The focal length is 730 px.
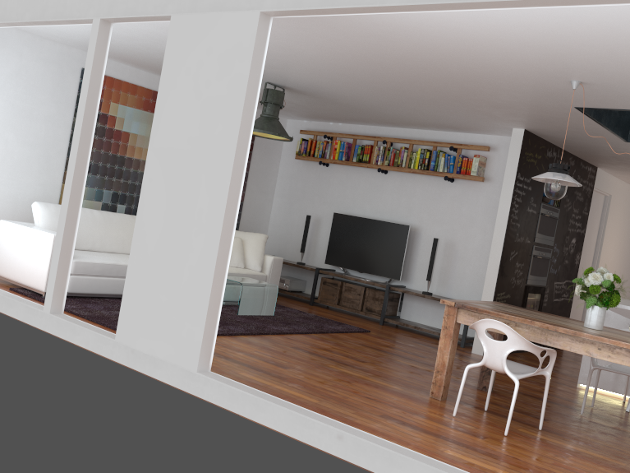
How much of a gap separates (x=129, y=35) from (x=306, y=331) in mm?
3279

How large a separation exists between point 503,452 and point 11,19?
5.10 meters

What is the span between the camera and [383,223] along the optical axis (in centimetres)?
928

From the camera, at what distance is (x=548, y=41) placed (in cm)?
450

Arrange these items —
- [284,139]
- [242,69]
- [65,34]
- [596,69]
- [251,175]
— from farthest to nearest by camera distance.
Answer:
[251,175] > [284,139] > [65,34] > [596,69] > [242,69]

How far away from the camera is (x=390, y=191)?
9.49 meters

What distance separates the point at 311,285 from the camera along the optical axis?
10180 mm

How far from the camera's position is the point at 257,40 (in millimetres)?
4182

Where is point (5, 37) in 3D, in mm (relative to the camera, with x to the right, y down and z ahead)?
(-3100, -1994, 7494)

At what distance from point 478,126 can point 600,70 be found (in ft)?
10.7

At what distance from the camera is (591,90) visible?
18.2 ft

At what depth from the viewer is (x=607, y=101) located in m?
5.79

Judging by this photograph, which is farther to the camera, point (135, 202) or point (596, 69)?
point (135, 202)

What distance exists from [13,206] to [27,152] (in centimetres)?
58

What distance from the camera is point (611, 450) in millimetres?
4696

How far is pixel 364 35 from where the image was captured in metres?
5.22

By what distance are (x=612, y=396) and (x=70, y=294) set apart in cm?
515

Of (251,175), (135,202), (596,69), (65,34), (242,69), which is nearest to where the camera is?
(242,69)

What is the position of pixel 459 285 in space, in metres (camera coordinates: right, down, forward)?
(1.75, 0.59, 8.72)

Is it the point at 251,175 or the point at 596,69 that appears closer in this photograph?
the point at 596,69

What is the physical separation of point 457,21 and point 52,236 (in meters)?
4.10

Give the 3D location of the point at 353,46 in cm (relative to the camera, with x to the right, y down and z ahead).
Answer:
(30, -146, 560)
